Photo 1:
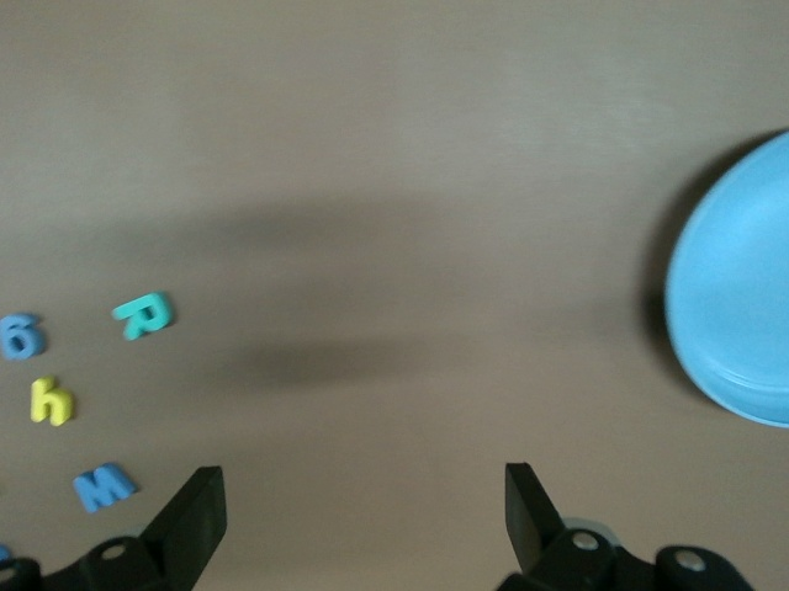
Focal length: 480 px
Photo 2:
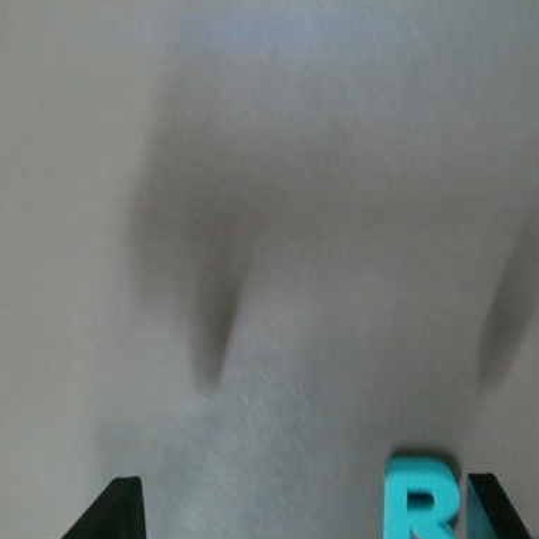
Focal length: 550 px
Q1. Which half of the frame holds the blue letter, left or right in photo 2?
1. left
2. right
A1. 2

